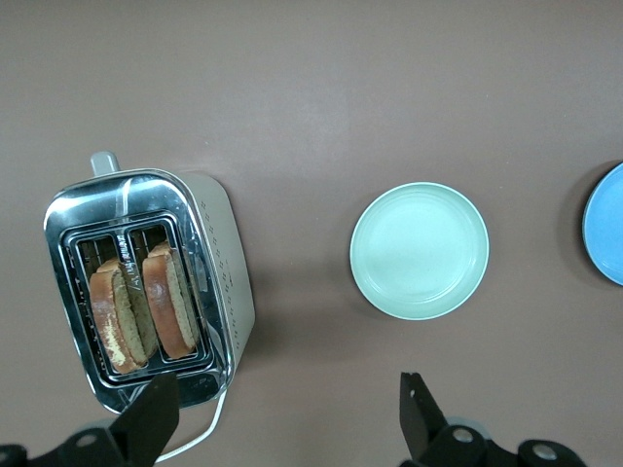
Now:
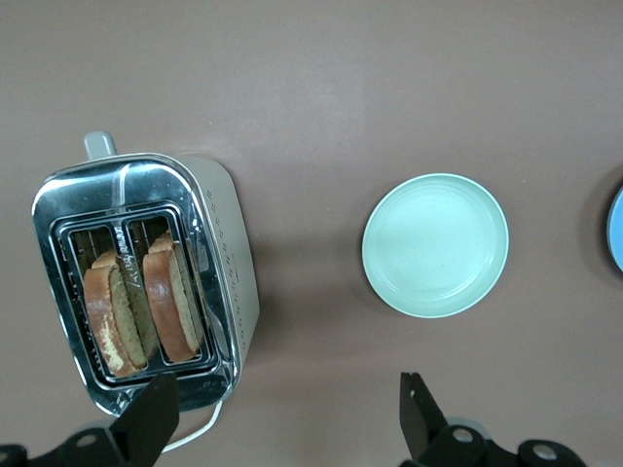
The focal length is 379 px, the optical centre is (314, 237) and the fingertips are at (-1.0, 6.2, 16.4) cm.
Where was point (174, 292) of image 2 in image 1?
[170, 292]
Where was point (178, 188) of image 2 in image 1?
[174, 199]
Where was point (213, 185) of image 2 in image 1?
[208, 198]
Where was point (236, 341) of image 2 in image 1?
[229, 339]
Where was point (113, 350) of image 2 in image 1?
[116, 346]
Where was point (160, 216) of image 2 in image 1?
[158, 225]
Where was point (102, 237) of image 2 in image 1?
[106, 247]
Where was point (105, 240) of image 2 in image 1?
[109, 250]
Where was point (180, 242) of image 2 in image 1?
[177, 249]
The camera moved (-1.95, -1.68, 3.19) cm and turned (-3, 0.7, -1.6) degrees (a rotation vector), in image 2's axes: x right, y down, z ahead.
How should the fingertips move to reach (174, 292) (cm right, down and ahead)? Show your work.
In image 1: (170, 292)
Lens distortion: small
Corrected for the turn = (170, 292) rotated by (3, -0.7, 1.6) degrees = (164, 268)
Parallax in y = 268 - 292 = -24 px
Pixels from centre = 268 - 237 = 31 px
Depth = (focal length × move down - pixels from centre × move ahead) / parallax = (379 × (-1.68) - 31 × 3.19) / (-24) = (-636.72 - 98.89) / (-24) = -735.61 / (-24) = 30.7 cm
Right of the camera ≈ -11.5 cm
Down from the camera ≈ 4.5 cm
Offset = (right, down, depth) - fingertips = (-11.5, 4.5, 30.7) - (-1.0, 6.2, 16.4) = (-10.5, -1.7, 14.3) cm
Between the fingers? no
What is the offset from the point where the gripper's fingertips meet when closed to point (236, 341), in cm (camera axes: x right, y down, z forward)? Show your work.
In image 1: (229, 339)
Lens distortion: small
Corrected for the turn = (229, 339) rotated by (3, -0.7, 1.6) degrees = (223, 316)
Parallax in y = 316 - 341 = -25 px
Pixels from centre = 316 - 237 = 79 px
Depth = (focal length × move down - pixels from centre × move ahead) / parallax = (379 × (-1.68) - 79 × 3.19) / (-25) = (-636.72 - 252.01) / (-25) = -888.73 / (-25) = 35.5 cm
Right of the camera = (x - centre x) × depth / focal length = (236 - 314) × 35.5 / 379 = -7.3 cm
Down from the camera = (y - centre y) × depth / focal length = (341 - 237) × 35.5 / 379 = 9.7 cm
Offset = (right, down, depth) - fingertips = (-7.3, 9.7, 35.5) - (-1.0, 6.2, 16.4) = (-6.3, 3.5, 19.1) cm
Between the fingers? no
